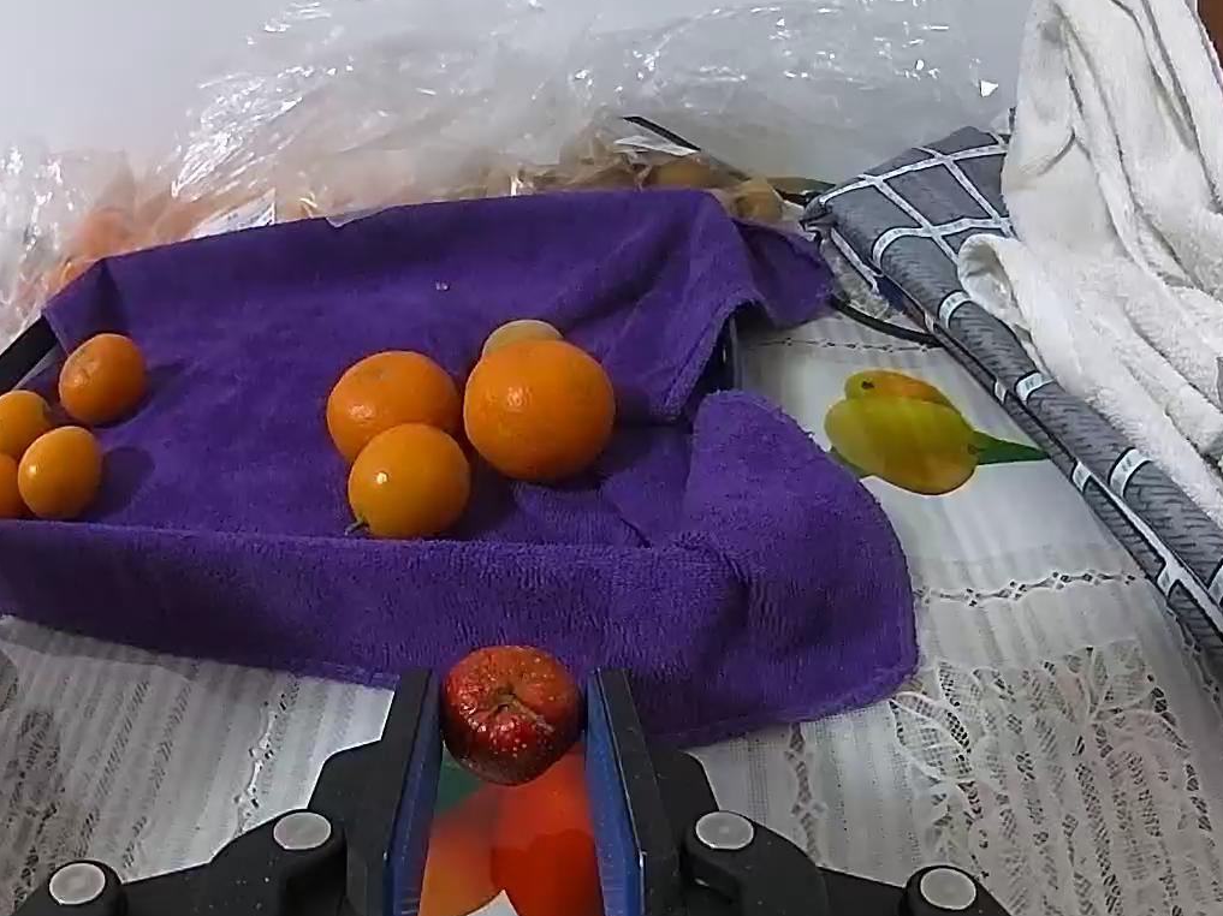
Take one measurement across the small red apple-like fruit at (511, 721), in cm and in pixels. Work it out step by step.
Actual span ~ 2.2 cm
Edges: (511, 646), (511, 784)
Span in pixels = 784 - 646 = 138 px
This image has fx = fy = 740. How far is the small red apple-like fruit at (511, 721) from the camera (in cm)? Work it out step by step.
Depth = focal length * actual span / span in pixels = 740 * 2.2 / 138 = 11.8 cm
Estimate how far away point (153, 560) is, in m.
0.17
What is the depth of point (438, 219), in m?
0.31
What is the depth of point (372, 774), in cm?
9.0
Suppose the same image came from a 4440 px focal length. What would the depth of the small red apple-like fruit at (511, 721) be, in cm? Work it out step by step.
Depth = focal length * actual span / span in pixels = 4440 * 2.2 / 138 = 70.8 cm
